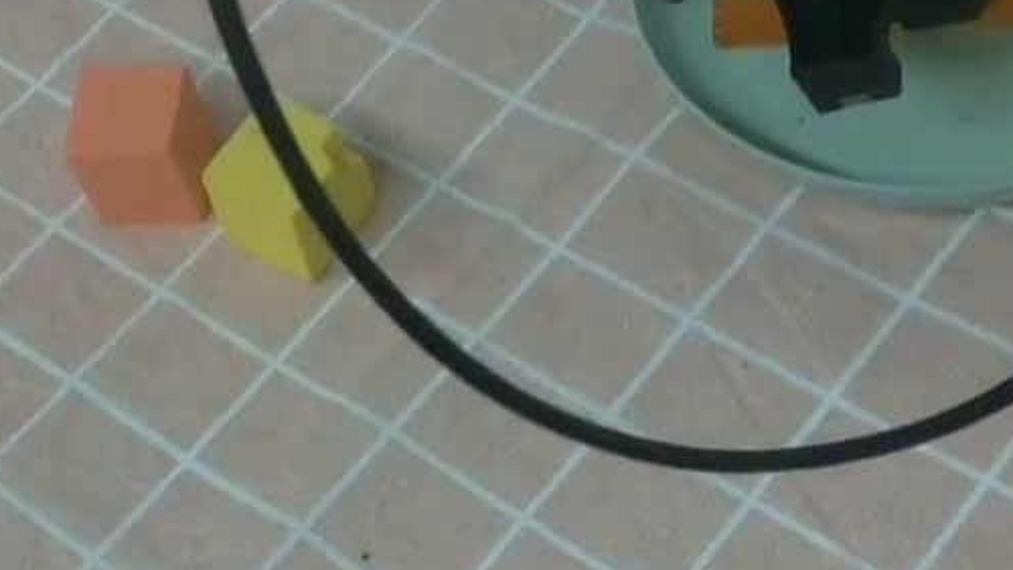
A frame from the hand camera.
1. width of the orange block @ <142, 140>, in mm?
47 millimetres
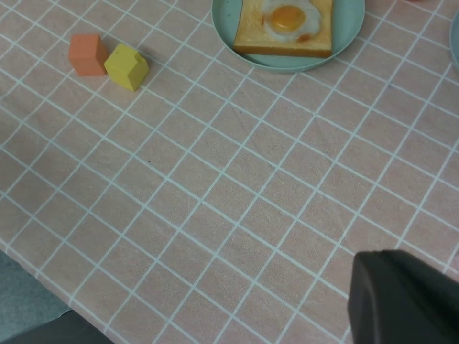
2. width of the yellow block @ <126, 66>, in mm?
47 millimetres
